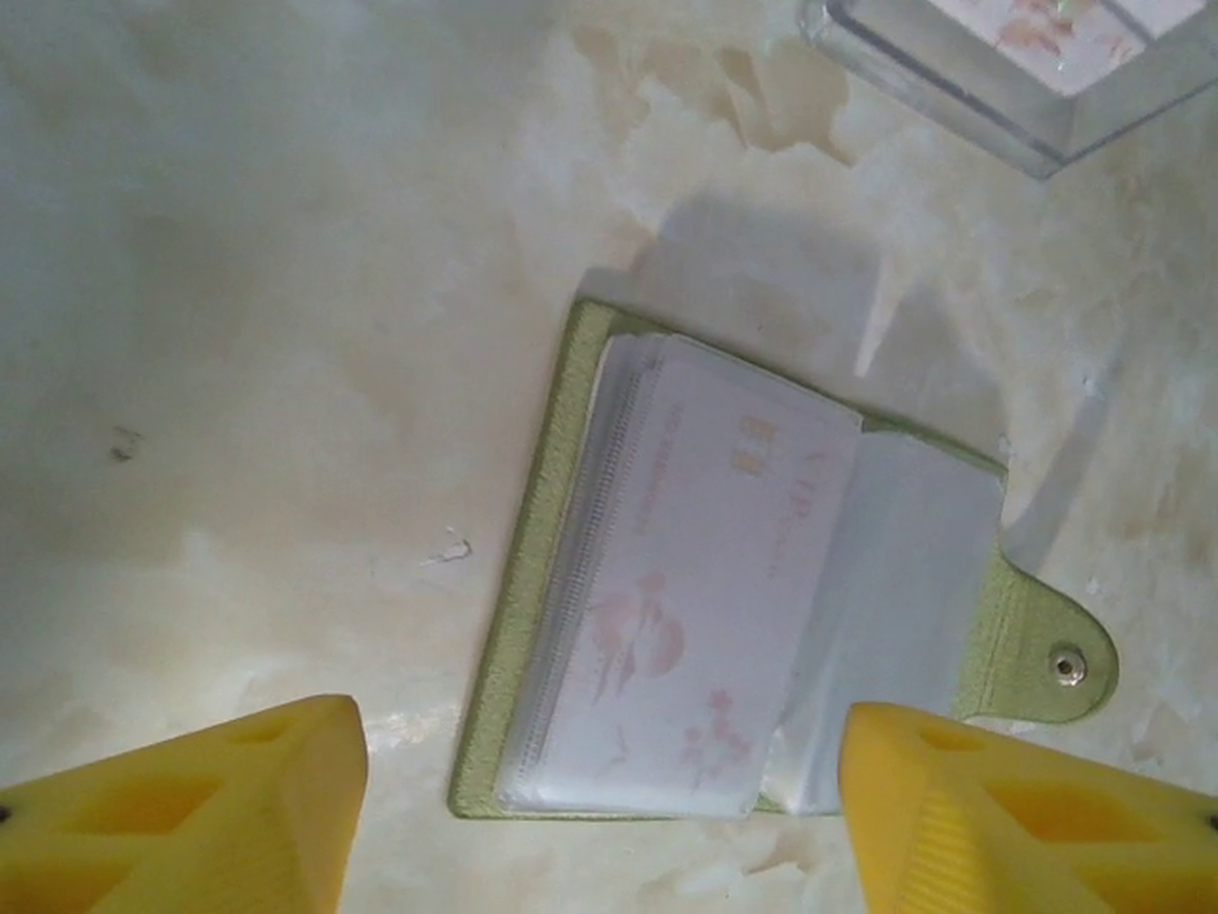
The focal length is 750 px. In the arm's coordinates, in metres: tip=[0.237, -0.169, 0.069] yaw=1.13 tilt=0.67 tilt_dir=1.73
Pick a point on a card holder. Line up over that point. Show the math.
Card holder: pixel (552, 496)
Going straight down, the gripper lands at: (436, 618)
Gap right in the picture ≈ 0.023 m
Gap up in the picture ≈ 0.022 m
Picture right, in the arm's axes = (cos(yaw), sin(yaw)) = (cos(1.13), sin(1.13)) = (0.427, 0.904)
Picture up, in the arm's axes = (-sin(yaw), cos(yaw)) = (-0.904, 0.427)
Move = gap right × picture right + gap up × picture up = 0.023 × (0.427, 0.904) + 0.022 × (-0.904, 0.427) = (-0.010, 0.030) m
Target = tip + move = (0.237, -0.169) + (-0.010, 0.030) = (0.227, -0.139) m
Distance to move = √((-0.010)² + 0.030²) = 0.032 m
Already lined up (within 0.02 m)? 0.032 ≥ 0.02, so no
